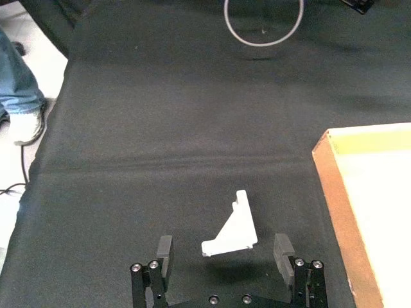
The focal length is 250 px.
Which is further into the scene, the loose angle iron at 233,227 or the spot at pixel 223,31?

The spot at pixel 223,31

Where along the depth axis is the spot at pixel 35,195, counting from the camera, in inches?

9.1 inches

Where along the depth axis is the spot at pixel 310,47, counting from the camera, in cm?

31.4 centimetres

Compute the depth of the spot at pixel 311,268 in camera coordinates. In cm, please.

12.9 centimetres

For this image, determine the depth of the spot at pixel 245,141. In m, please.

0.254 metres

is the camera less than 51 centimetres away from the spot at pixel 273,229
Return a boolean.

True

